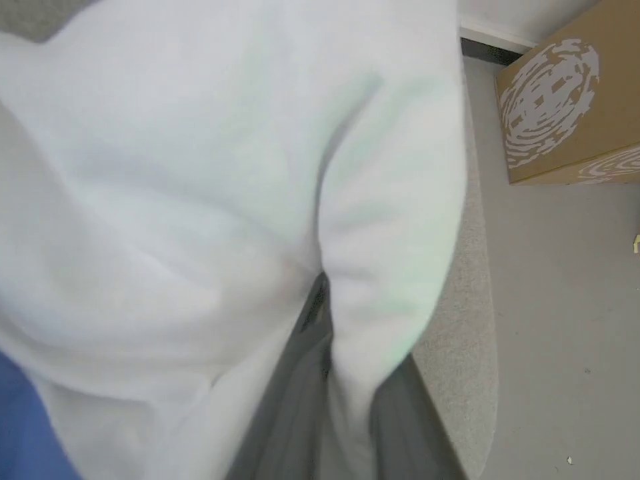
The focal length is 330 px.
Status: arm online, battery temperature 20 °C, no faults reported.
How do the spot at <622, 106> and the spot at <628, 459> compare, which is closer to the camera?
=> That would be the spot at <622, 106>.
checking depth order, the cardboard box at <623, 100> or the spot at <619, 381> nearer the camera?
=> The cardboard box at <623, 100>.
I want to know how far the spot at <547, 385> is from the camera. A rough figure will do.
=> Approximately 23 inches.
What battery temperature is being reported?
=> The battery temperature is 20 °C.
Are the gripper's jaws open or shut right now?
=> Closed on the white cloth
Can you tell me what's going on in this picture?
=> Dark gripper fingers are pinching a white cloth that fills much of the view, with a brown cardboard box on a grey floor in the background.
